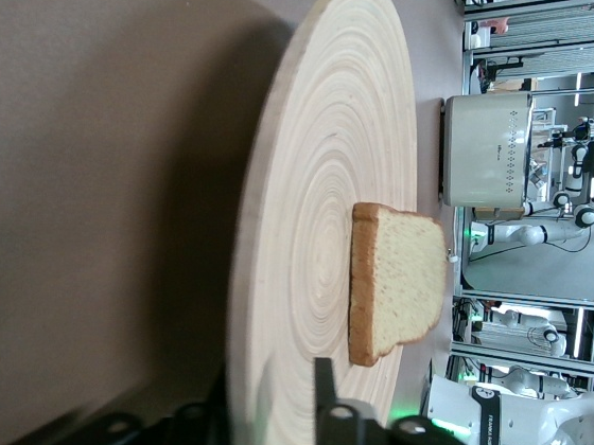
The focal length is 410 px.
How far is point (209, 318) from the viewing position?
0.170 meters

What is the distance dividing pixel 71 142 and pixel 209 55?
7.3cm

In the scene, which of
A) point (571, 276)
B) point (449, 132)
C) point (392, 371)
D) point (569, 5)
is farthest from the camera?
point (571, 276)

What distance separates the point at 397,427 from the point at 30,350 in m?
0.098

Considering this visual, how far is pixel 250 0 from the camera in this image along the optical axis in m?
0.190

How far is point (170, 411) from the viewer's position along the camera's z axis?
0.151 metres

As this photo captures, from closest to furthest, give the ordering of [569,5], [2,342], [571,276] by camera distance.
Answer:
[2,342] → [569,5] → [571,276]

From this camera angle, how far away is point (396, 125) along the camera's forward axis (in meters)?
0.328

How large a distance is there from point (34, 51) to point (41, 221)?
4.3 centimetres

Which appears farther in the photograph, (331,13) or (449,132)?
(449,132)

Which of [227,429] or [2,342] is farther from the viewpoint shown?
[227,429]

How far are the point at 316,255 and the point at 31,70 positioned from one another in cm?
16.3

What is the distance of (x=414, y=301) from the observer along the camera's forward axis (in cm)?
33.5

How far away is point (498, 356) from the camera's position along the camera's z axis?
1459 millimetres

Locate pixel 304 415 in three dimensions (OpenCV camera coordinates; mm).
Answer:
(4, 102, 214)

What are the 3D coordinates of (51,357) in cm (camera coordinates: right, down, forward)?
(-6.6, 3.6, 11.0)

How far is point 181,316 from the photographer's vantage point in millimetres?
155

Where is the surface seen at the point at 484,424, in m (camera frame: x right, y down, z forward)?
(0.374, 0.404, 0.804)

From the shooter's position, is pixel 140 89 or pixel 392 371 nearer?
pixel 140 89

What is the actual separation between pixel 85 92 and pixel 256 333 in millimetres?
83

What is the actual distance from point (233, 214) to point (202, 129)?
4.0 centimetres

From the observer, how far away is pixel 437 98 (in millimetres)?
831

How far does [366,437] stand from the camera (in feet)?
0.361
